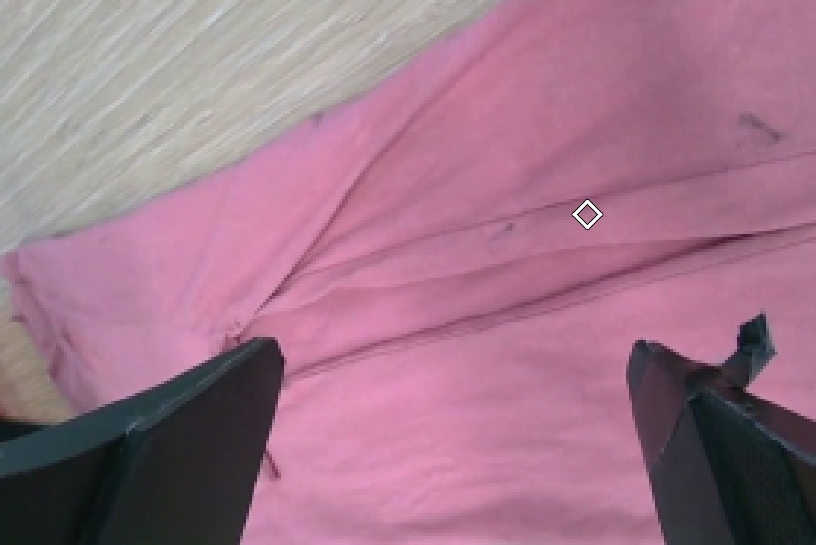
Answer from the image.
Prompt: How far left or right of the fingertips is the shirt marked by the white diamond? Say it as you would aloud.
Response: right two inches

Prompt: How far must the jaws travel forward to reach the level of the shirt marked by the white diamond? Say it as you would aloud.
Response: five inches

